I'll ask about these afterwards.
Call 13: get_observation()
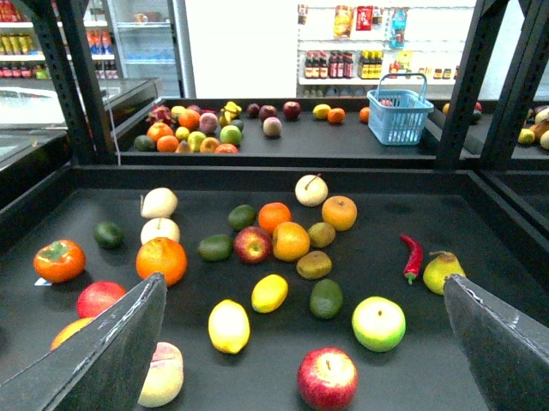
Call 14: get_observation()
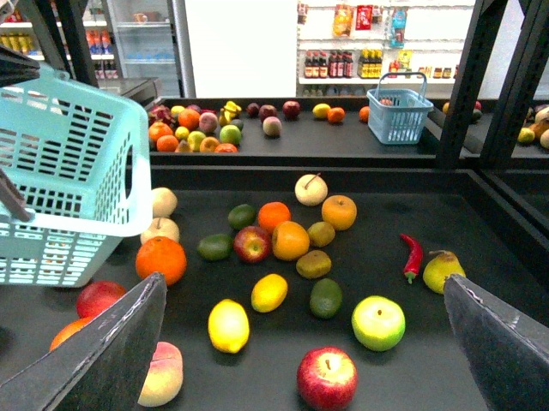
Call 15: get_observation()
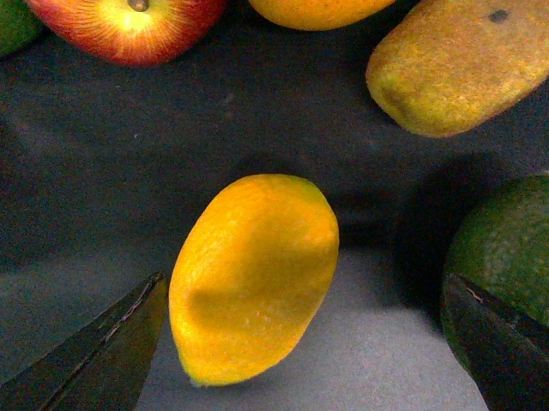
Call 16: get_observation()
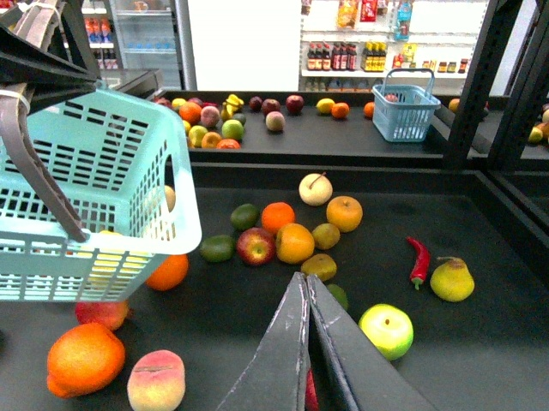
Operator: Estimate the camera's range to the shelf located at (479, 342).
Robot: 0.569 metres from the camera.
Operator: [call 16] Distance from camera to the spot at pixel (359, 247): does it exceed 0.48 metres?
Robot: yes
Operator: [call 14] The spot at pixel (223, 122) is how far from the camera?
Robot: About 1.600 metres from the camera.
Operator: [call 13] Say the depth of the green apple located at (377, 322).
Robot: About 0.540 metres.
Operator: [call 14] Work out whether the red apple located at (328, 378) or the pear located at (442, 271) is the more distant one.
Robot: Looks like the pear.
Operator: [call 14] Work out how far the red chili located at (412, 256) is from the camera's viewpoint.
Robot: Its depth is about 0.729 metres.
